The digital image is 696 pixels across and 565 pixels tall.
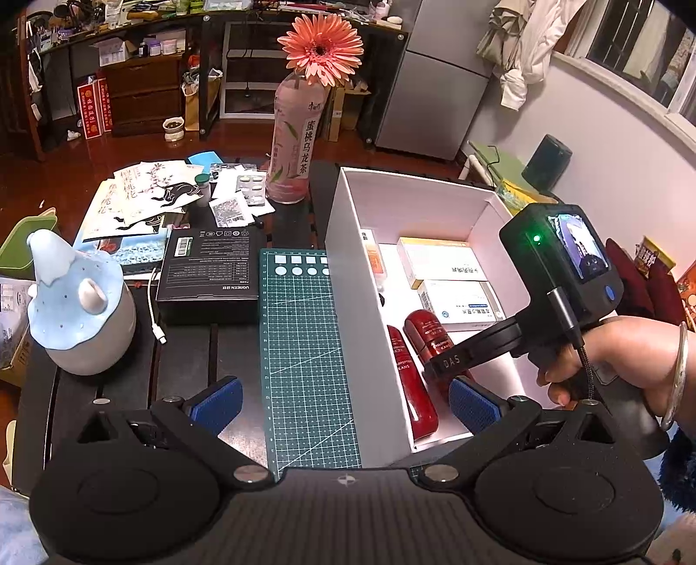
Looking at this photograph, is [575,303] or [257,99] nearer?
[575,303]

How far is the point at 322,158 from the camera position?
1505 millimetres

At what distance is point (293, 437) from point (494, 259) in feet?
1.058

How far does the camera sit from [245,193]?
1.407 ft

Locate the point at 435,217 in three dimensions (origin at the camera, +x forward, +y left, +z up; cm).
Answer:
(40.3, -11.5, 11.2)

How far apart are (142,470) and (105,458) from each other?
0.037ft

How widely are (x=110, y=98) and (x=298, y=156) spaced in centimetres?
178.3

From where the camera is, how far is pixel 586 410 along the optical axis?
0.077 meters

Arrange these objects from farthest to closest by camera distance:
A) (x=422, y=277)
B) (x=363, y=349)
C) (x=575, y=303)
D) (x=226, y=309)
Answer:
(x=422, y=277), (x=226, y=309), (x=363, y=349), (x=575, y=303)

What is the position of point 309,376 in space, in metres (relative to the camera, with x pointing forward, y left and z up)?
(0.300, 0.036, -0.069)

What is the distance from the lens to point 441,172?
1679 mm

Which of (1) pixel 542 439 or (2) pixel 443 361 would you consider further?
(2) pixel 443 361

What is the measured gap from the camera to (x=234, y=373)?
285mm

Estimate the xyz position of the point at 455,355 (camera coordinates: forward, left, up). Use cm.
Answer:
(21.3, -7.4, -3.6)

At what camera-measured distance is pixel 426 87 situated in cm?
134.9

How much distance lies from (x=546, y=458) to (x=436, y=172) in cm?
184.5

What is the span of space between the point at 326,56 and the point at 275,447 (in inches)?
15.93

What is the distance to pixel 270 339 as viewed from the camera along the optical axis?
313 millimetres

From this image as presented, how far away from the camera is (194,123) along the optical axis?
1.424 meters

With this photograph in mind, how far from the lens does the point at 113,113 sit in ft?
4.103

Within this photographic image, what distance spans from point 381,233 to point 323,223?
0.087 m

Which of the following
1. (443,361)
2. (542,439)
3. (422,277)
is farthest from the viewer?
(422,277)

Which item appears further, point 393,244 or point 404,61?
point 404,61
